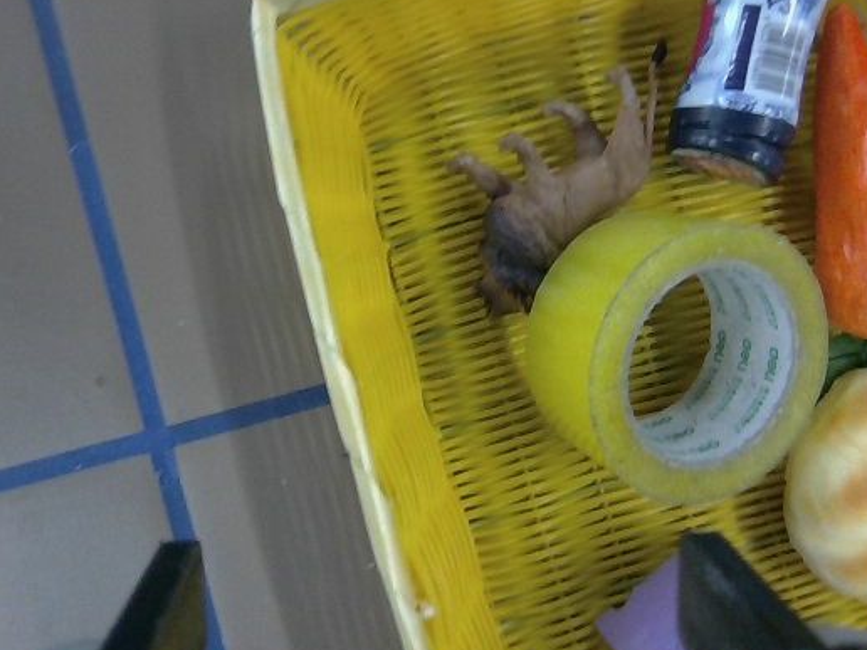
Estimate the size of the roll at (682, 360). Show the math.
Physical size ≈ 12.0 cm
Edge pixels: (527, 339), (821, 379)
Size in the image = sqrt((821 - 527)^2 + (379 - 339)^2) = 297 px
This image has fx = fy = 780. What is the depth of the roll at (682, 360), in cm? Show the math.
Depth = focal length * physical size / size in the image = 780 * 12.0 / 297 = 31.5 cm
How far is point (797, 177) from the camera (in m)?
0.365
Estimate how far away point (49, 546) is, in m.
0.358
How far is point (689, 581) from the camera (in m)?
0.140
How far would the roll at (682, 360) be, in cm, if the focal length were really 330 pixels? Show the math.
Depth = focal length * physical size / size in the image = 330 * 12.0 / 297 = 13.3 cm
